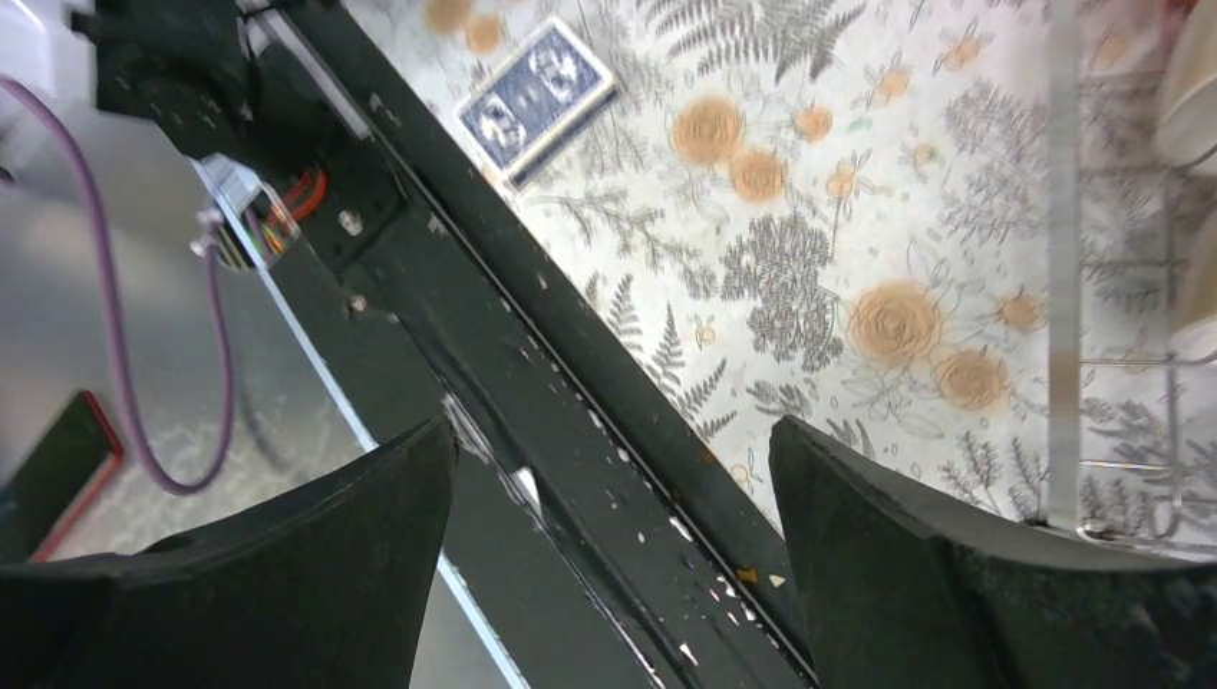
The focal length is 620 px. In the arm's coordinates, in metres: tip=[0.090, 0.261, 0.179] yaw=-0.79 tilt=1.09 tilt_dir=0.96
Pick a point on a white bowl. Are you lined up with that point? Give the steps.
White bowl: pixel (1184, 137)
Where the gripper would land if it went straight down: (733, 448)
Gap right in the picture: about 0.171 m
Gap up in the picture: about 0.102 m
Picture right, in the arm's axes = (cos(yaw), sin(yaw)) = (cos(-0.79), sin(-0.79)) = (0.704, -0.710)
Picture up, in the arm's axes = (-sin(yaw), cos(yaw)) = (0.710, 0.704)
Move = gap right * picture right + gap up * picture up = 0.171 * (0.704, -0.710) + 0.102 * (0.710, 0.704) = (0.193, -0.050) m
Goal = tip + move = (0.090, 0.261) + (0.193, -0.050) = (0.283, 0.211) m
Distance to move = sqrt(0.193^2 + (-0.050)^2) = 0.199 m
Lined up (within 0.02 m)? 0.199 >= 0.02, so no
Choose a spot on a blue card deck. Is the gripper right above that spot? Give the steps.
Blue card deck: pixel (543, 96)
Where the gripper would land if it went straight down: (733, 448)
Gap right in the picture: about -0.099 m
Gap up in the picture: about 0.205 m
Picture right, in the arm's axes = (cos(yaw), sin(yaw)) = (cos(-0.79), sin(-0.79)) = (0.704, -0.710)
Picture up, in the arm's axes = (-sin(yaw), cos(yaw)) = (0.710, 0.704)
Move = gap right * picture right + gap up * picture up = -0.099 * (0.704, -0.710) + 0.205 * (0.710, 0.704) = (0.076, 0.215) m
Goal = tip + move = (0.090, 0.261) + (0.076, 0.215) = (0.166, 0.476) m
Distance to move = sqrt(0.076^2 + 0.215^2) = 0.228 m
Lined up (within 0.02 m)? 0.228 >= 0.02, so no
